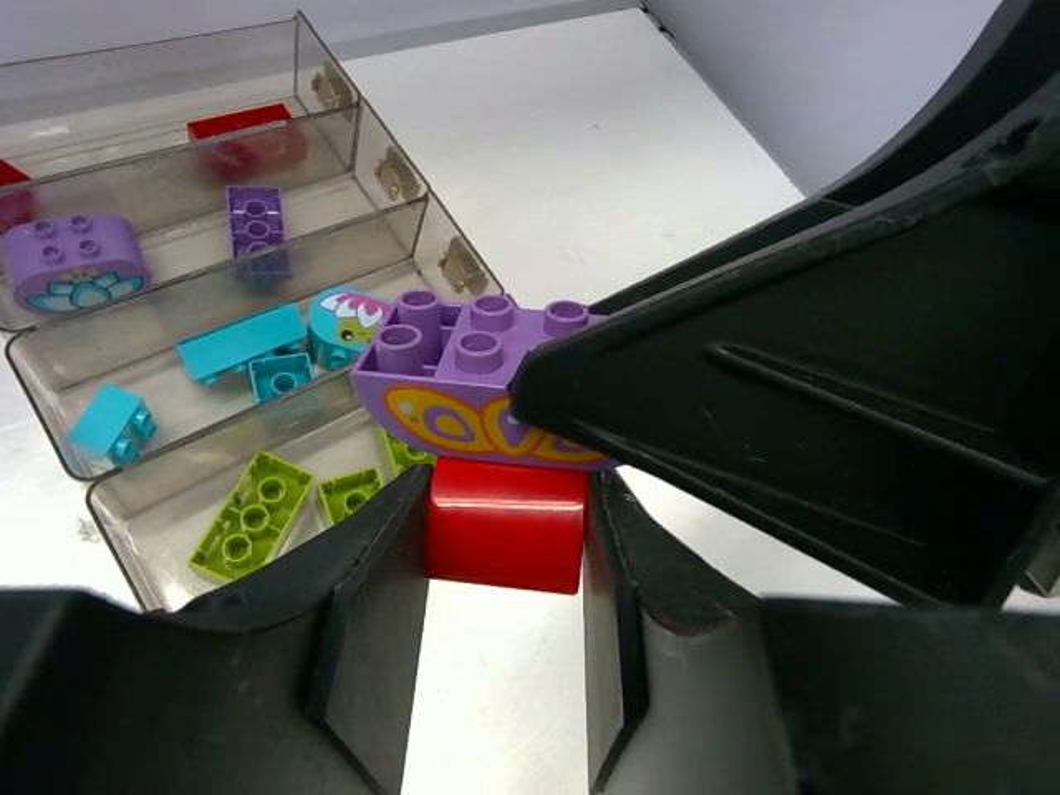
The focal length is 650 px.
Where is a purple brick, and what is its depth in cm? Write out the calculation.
Location: (433, 376)
Opposite edges: (478, 459), (494, 295)
Size in the image = sqrt((494 - 478)^2 + (459 - 295)^2) = 165 px
True size: about 3.5 cm
Distance = focal length * true size / size in the image = 650 * 3.5 / 165 = 13.8 cm
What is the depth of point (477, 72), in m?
0.537
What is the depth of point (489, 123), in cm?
51.5
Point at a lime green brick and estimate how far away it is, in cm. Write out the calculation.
Location: (252, 525)
Opposite edges: (225, 505), (283, 541)
Size in the image = sqrt((283 - 225)^2 + (541 - 505)^2) = 68 px
True size: about 3.2 cm
Distance = focal length * true size / size in the image = 650 * 3.2 / 68 = 30.6 cm
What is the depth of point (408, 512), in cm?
11.3
